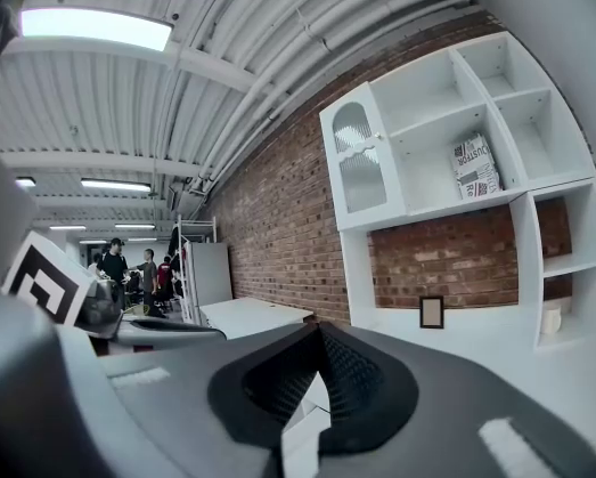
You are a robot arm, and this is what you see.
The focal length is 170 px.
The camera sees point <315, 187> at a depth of 4.0 feet.
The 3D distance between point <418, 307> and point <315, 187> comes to 3.3 feet.
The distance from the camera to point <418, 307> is 2.3 feet.
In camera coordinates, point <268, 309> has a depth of 4.7 feet.
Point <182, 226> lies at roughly 8.2 feet from the camera.
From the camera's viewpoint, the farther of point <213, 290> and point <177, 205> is point <177, 205>.
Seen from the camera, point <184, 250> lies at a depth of 7.3 feet.
